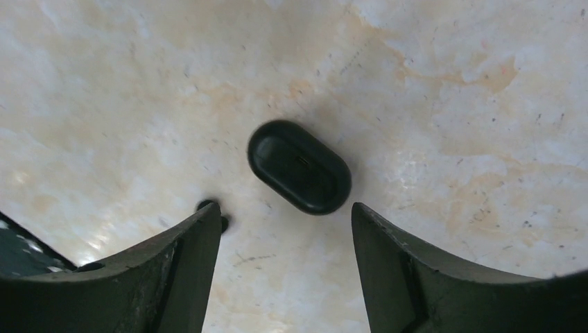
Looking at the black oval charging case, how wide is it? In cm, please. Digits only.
3.8

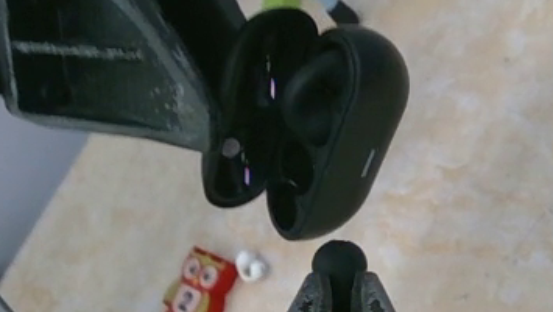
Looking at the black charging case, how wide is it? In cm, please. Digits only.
4.9

